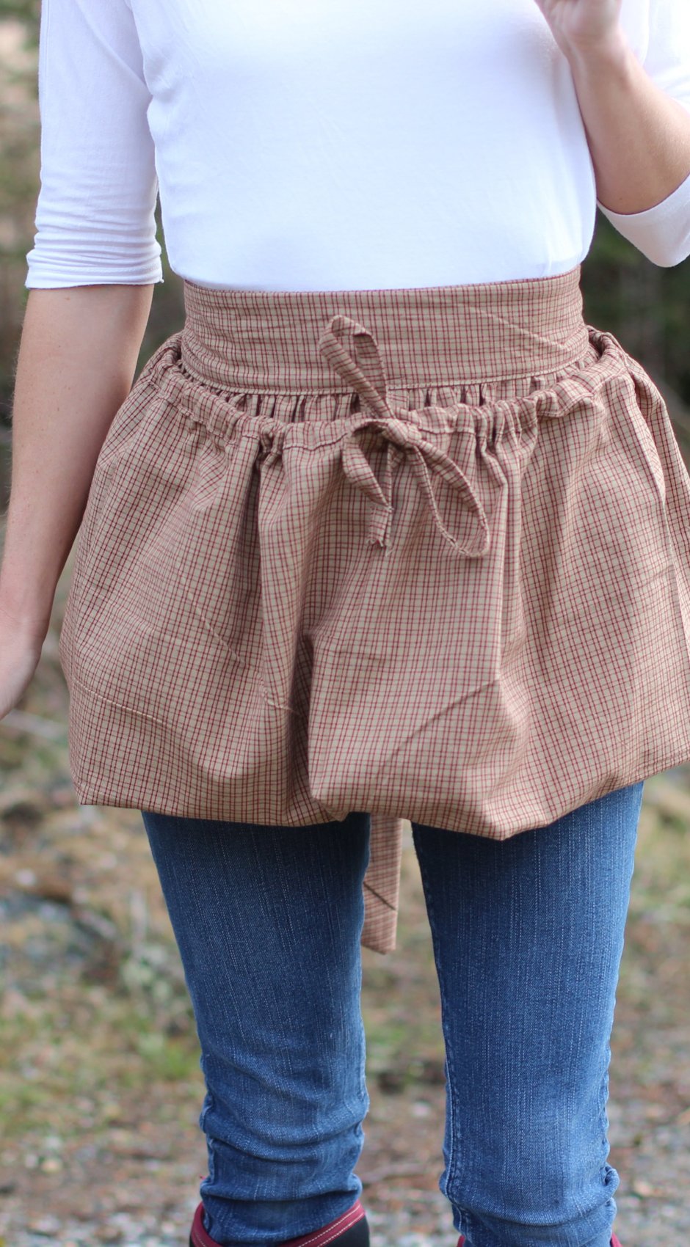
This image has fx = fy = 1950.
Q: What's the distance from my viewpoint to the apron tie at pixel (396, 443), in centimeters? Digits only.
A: 142.4
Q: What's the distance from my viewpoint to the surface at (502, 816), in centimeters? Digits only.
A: 141.1
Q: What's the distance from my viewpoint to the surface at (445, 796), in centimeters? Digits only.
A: 140.3
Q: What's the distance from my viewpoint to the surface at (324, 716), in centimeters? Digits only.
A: 144.3
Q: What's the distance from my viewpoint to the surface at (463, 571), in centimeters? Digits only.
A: 142.1
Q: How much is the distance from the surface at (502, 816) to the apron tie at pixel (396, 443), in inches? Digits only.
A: 11.1
